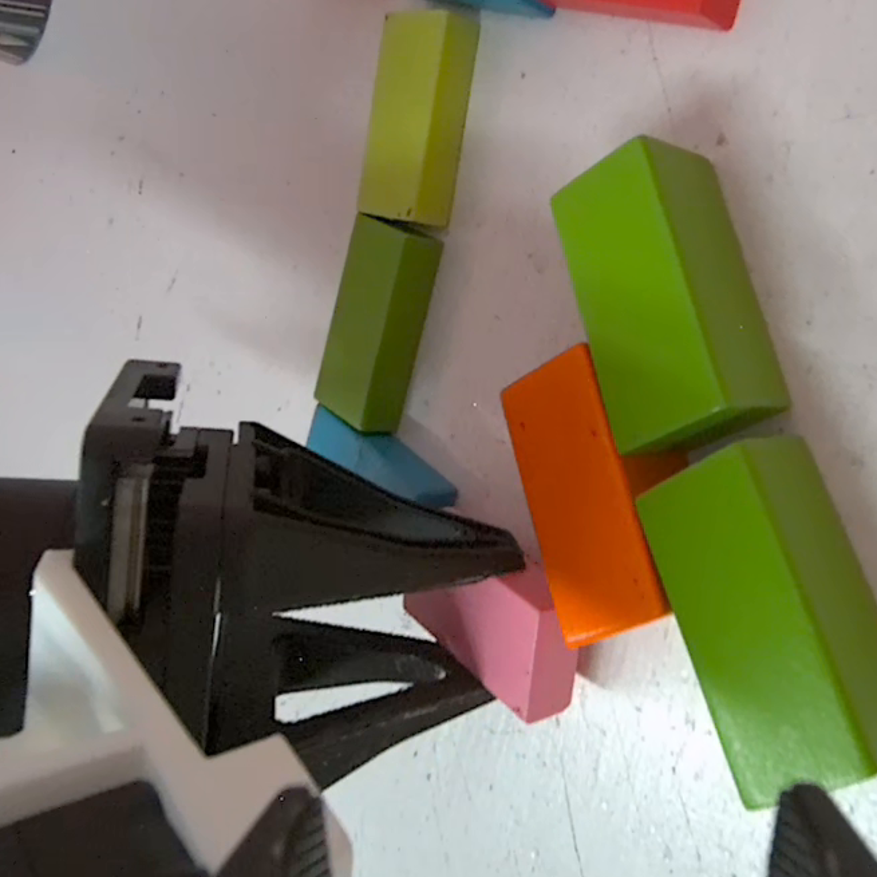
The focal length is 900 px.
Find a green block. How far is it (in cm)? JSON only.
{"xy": [765, 583], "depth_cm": 17.4}
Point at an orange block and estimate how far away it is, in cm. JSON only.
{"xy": [577, 482], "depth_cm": 20.7}
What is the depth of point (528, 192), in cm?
26.2
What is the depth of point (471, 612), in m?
0.240
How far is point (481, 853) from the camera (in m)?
0.259
